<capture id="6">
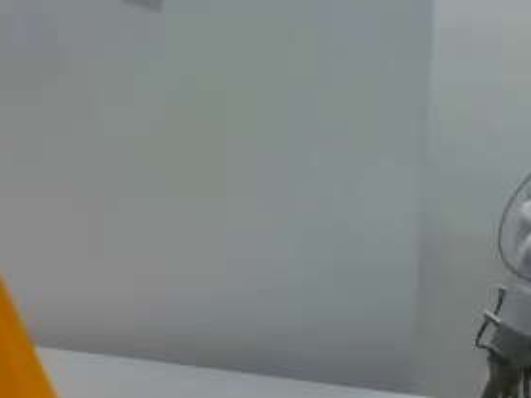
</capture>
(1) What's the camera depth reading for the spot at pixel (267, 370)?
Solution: approximately 869 mm
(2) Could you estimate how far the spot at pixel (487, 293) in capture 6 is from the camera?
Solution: approximately 2477 mm
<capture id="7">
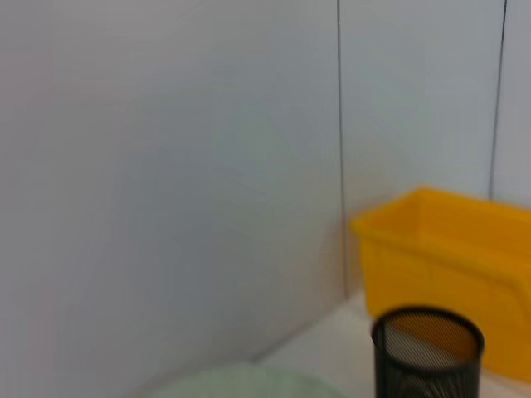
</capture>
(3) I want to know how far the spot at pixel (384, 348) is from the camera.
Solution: approximately 428 mm
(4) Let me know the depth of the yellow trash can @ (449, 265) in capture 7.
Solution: approximately 479 mm
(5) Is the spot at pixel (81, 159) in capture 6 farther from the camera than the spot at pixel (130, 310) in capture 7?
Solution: yes
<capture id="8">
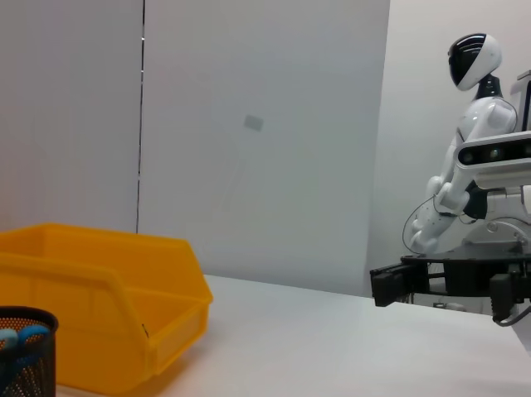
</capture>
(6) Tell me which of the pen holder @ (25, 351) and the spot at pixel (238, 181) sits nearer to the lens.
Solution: the pen holder @ (25, 351)
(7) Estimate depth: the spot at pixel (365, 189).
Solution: approximately 830 mm
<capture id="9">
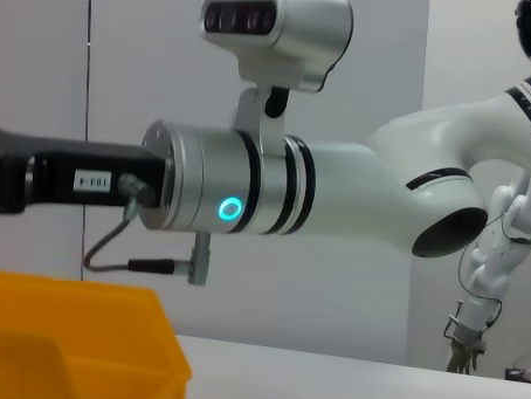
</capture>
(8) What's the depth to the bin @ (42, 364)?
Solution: approximately 420 mm
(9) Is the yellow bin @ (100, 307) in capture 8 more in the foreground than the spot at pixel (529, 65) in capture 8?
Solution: yes
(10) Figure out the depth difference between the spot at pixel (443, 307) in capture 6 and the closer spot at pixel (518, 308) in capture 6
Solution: approximately 495 mm
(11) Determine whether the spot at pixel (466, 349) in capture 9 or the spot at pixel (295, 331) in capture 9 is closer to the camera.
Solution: the spot at pixel (295, 331) in capture 9
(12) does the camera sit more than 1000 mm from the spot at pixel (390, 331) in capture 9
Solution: no
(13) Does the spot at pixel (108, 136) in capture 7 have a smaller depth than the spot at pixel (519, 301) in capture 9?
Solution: yes
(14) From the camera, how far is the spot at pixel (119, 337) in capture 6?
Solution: approximately 876 mm
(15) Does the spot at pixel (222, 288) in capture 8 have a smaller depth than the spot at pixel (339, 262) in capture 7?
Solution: no
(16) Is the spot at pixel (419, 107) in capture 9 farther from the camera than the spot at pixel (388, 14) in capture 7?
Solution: yes
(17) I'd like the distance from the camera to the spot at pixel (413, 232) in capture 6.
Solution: approximately 849 mm
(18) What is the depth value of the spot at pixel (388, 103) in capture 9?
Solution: approximately 823 mm
